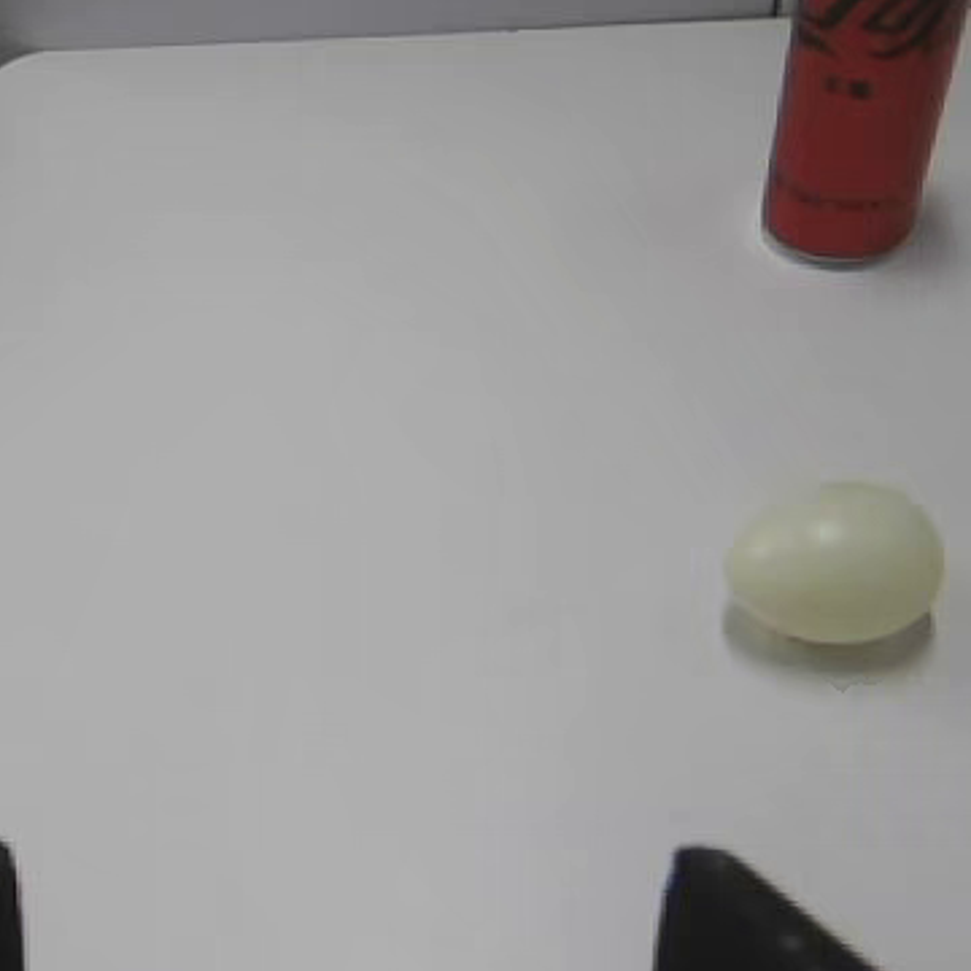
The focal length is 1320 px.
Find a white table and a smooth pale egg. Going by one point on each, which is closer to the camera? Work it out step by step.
White table: at (249, 395), depth: about 48.3 cm
Smooth pale egg: at (834, 559), depth: about 35.7 cm
Depths: 35.7 < 48.3
Answer: smooth pale egg
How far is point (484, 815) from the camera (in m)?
0.366
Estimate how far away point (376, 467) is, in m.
0.454
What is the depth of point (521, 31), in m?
0.631
